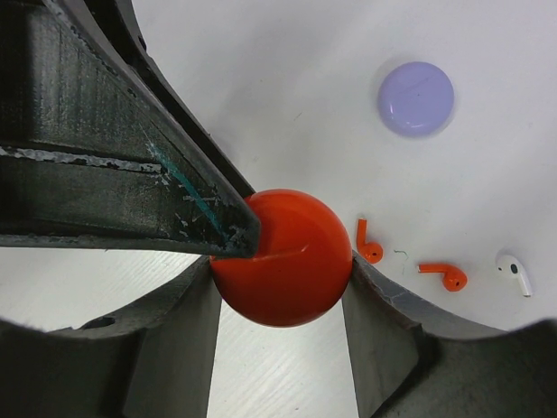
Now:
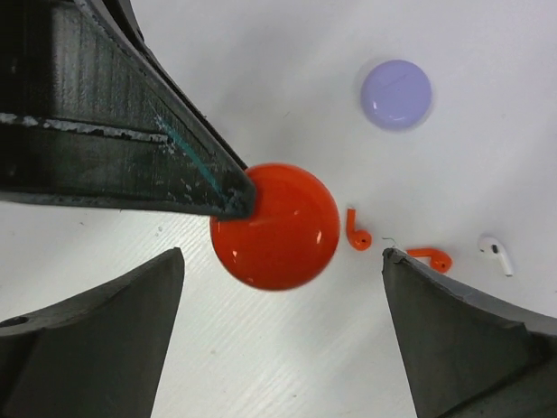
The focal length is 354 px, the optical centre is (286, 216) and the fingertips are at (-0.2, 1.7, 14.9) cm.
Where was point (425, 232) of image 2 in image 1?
[440, 247]
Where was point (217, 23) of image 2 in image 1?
[226, 16]
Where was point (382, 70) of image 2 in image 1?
[401, 73]
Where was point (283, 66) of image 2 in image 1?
[295, 64]
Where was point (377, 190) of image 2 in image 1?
[391, 200]
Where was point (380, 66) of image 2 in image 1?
[400, 68]
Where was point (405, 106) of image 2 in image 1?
[425, 113]
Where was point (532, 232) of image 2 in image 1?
[554, 251]
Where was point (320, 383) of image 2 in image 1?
[324, 397]
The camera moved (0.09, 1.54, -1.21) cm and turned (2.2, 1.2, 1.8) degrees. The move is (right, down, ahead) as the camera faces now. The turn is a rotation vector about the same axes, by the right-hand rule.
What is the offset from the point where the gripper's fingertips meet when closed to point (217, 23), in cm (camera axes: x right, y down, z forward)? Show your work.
In image 1: (226, 16)
Lens distortion: small, but the parallax is too slight for a reliable depth
Estimated depth ≈ 28.0 cm
Right of the camera ≈ -5.6 cm
Down from the camera ≈ -15.4 cm
Offset = (right, down, depth) − fingertips = (-5.6, -15.4, 28.0) − (-0.2, 1.7, 14.9) = (-5.4, -17.1, 13.1) cm
Between the fingers? no
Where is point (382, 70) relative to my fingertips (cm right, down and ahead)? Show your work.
In image 1: (401, 73)
Lens distortion: small
Corrected for the turn = (401, 73) rotated by (-2.2, -1.2, -1.8) degrees = (387, 86)
Disparity in y = 86 − 70 = 16 px
Pixels from centre = 86 − 216 = -130 px
Depth = (focal length × move down − pixels from centre × move ahead) / disparity = (354 × 1.54 − (-130) × (-1.21)) / 16 = (545.16 − 157.3) / 16 = 387.86 / 16 = 24.2 cm
Right of the camera = (x − centre x) × depth / focal length = (382 − 286) × 24.2 / 354 = 6.6 cm
Down from the camera = (y − centre y) × depth / focal length = (70 − 216) × 24.2 / 354 = -10.0 cm
Offset = (right, down, depth) − fingertips = (6.6, -10.0, 24.2) − (-0.2, 1.7, 14.9) = (6.8, -11.7, 9.3) cm
Between the fingers? no
